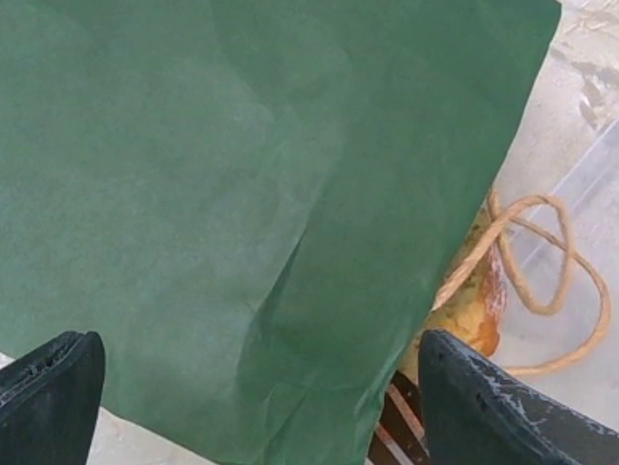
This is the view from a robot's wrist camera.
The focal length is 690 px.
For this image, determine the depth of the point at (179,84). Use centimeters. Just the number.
21.0
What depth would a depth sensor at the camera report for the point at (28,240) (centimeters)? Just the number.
19.0
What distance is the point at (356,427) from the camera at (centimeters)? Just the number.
20.0
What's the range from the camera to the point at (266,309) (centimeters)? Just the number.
19.8
